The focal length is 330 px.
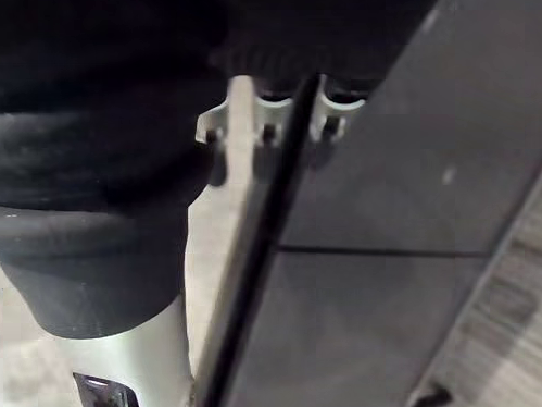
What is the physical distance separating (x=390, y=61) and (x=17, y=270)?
9.9 cm

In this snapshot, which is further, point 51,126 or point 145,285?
point 145,285

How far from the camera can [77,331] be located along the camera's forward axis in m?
0.068

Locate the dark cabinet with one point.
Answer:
(420, 268)

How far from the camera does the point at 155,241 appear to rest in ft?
0.221

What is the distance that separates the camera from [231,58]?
0.073m

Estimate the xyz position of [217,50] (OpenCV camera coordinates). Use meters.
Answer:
(-0.010, -0.030, 0.063)

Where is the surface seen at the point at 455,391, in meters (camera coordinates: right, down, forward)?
(0.352, 0.360, 0.645)

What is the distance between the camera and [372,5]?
0.069m

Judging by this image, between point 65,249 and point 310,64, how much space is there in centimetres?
7.1

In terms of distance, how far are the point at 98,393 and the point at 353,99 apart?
0.429ft

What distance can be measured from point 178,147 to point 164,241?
20 millimetres

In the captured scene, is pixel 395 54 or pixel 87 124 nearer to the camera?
pixel 87 124

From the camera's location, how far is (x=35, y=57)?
0.135ft

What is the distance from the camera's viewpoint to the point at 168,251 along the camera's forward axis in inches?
2.83

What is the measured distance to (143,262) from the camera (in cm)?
6.8

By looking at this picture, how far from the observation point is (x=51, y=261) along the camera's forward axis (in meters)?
0.059
